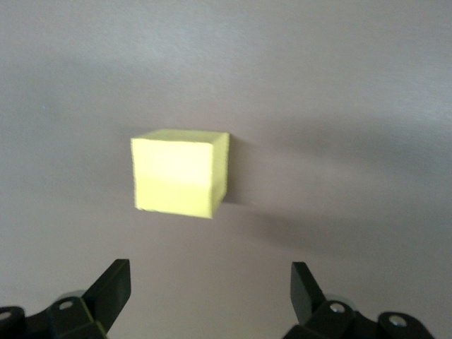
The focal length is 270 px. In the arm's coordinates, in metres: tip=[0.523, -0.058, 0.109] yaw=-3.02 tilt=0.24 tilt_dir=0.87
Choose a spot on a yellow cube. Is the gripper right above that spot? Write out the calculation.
Yellow cube: pixel (179, 164)
Spot straight below the gripper: (238, 206)
Error right in the image ~ -0.035 m
Error up in the image ~ 0.057 m
Image right, in the arm's axes = (cos(yaw), sin(yaw)) = (cos(-3.02), sin(-3.02)) = (-0.993, -0.121)
Image up, in the arm's axes = (-sin(yaw), cos(yaw)) = (0.121, -0.993)
Move = error right * image right + error up * image up = -0.035 * (-0.993, -0.121) + 0.057 * (0.121, -0.993) = (0.042, -0.052) m
New position = tip + move = (0.523, -0.058) + (0.042, -0.052) = (0.565, -0.110) m
Distance to move = sqrt(0.042**2 + (-0.052)**2) = 0.067 m
Lined up (within 0.02 m)? 0.067 >= 0.02, so no
